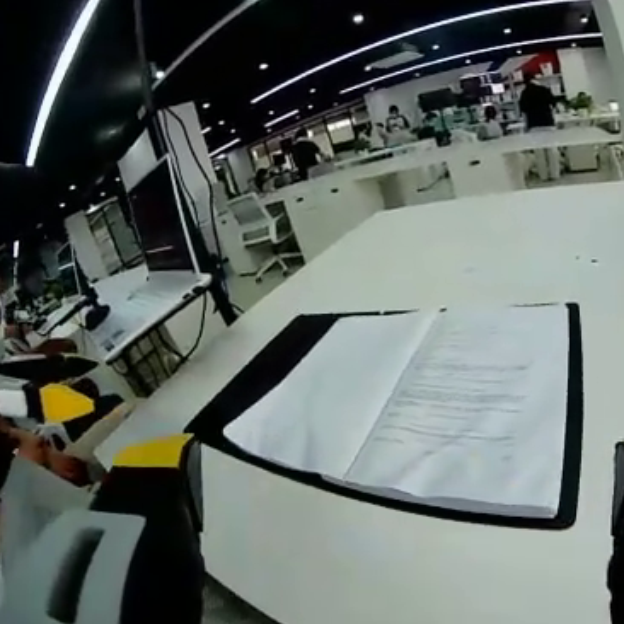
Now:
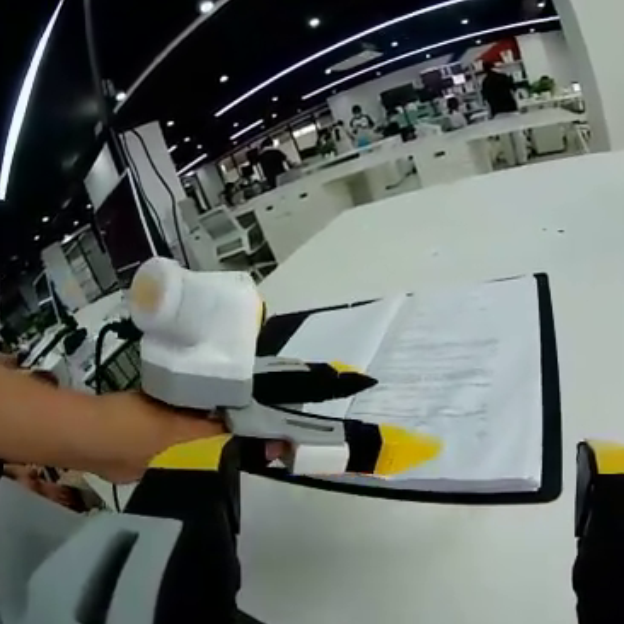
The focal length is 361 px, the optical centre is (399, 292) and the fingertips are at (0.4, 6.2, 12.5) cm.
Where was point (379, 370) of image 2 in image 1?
[409, 386]
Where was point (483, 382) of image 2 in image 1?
[512, 408]
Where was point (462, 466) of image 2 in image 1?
[487, 488]
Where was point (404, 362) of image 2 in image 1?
[435, 380]
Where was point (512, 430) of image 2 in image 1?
[536, 458]
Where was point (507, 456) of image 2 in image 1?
[530, 483]
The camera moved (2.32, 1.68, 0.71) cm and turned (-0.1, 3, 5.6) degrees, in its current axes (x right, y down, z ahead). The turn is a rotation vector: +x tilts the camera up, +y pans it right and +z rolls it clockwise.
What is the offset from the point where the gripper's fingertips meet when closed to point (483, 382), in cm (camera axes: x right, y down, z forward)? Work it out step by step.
Match in image 1: (512, 408)
Lens distortion: too large to triangulate
Depth by eye: about 31.4 cm
Right of the camera: about 7.6 cm
Down from the camera: about 8.2 cm
From the fingertips = (right, down, depth) - fingertips = (7.6, 8.2, 31.4) - (0.4, 6.2, 12.5) = (7.2, 2.0, 18.9) cm
Between the fingers? no
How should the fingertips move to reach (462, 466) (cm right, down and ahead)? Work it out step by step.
Match in image 1: (487, 488)
Lens distortion: too large to triangulate
Depth by eye: about 24.0 cm
Right of the camera: about 4.6 cm
Down from the camera: about 12.8 cm
From the fingertips = (right, down, depth) - fingertips = (4.6, 12.8, 24.0) - (0.4, 6.2, 12.5) = (4.2, 6.6, 11.5) cm
Between the fingers? no
